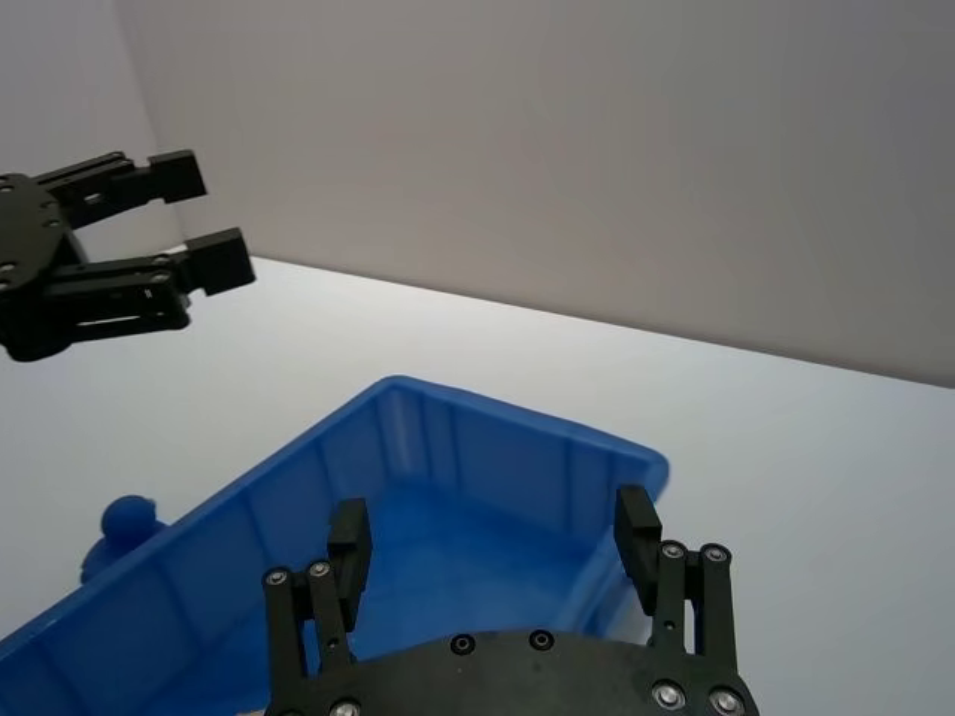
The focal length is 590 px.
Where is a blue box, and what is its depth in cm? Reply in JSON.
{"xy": [488, 492], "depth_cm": 35.2}
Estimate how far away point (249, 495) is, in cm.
28.7
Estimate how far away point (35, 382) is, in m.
0.545
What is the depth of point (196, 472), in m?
0.418
